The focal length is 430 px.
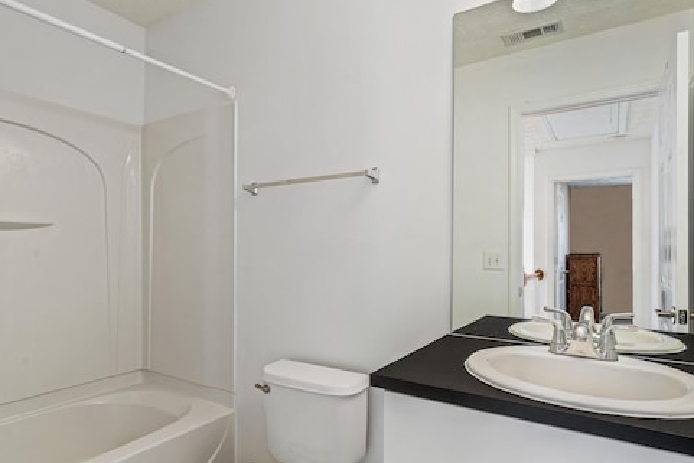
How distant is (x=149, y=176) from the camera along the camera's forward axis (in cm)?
247

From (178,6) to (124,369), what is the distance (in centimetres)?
204

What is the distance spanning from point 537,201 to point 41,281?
2.24 m

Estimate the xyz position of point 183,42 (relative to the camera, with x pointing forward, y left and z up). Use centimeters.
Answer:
(236, 90, 104)

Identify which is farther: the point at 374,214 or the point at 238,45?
the point at 238,45

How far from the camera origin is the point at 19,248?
1.95 metres

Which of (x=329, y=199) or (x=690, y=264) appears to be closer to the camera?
(x=690, y=264)

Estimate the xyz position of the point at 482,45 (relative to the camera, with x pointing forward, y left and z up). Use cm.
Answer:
(156, -46, 64)

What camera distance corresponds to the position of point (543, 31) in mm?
1493

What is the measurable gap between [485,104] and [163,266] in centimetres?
185

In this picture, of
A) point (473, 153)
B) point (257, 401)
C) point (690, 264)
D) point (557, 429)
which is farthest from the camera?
point (257, 401)

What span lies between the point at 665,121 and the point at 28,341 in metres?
2.66

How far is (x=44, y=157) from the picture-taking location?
206cm

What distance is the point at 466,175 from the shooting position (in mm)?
1569

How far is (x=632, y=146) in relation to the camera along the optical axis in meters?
1.37

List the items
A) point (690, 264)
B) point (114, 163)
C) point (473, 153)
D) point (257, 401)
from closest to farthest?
point (690, 264) < point (473, 153) < point (257, 401) < point (114, 163)

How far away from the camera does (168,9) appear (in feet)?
7.69

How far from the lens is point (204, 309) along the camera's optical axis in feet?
7.19

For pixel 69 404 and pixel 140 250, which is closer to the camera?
pixel 69 404

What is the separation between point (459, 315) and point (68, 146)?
2089mm

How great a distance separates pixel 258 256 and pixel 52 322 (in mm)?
1120

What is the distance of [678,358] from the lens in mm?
1189

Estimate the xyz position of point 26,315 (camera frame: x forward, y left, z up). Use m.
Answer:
(1.95, 1.55, -0.40)
